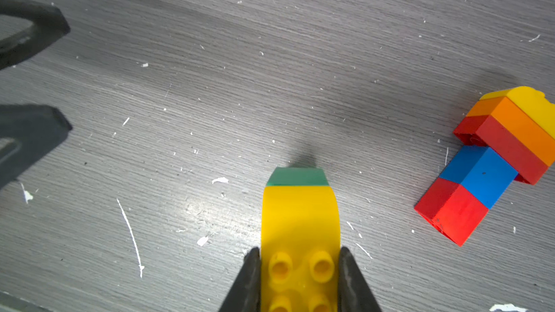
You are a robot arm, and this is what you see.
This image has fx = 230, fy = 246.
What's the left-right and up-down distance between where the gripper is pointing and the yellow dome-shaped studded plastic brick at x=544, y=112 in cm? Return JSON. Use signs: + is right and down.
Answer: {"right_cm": 19.2, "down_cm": -1.8}
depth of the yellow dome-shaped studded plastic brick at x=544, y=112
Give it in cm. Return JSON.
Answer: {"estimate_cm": 18.2}
